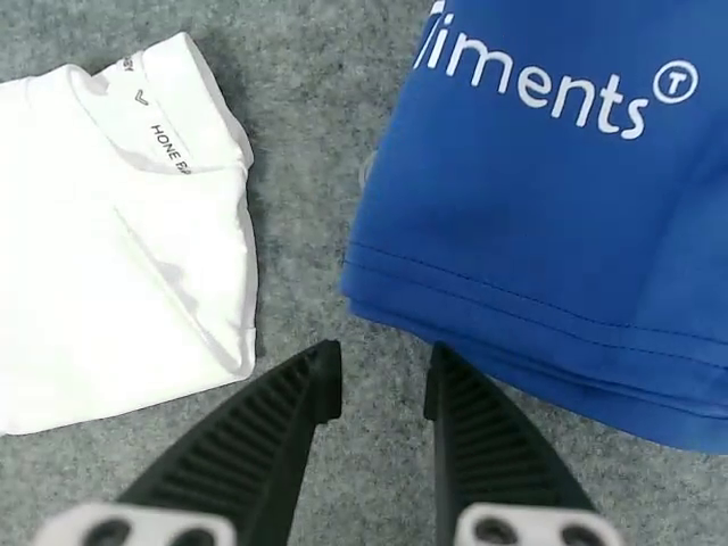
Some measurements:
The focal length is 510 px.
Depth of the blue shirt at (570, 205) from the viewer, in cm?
Around 16.0 cm.

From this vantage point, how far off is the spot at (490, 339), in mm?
The camera is 157 mm from the spot at (490, 339).

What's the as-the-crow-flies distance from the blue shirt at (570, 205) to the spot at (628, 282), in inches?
Somewhere around 1.1 in.

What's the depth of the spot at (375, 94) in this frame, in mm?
Maybe 218 mm.

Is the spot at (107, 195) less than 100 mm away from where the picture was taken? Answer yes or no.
No

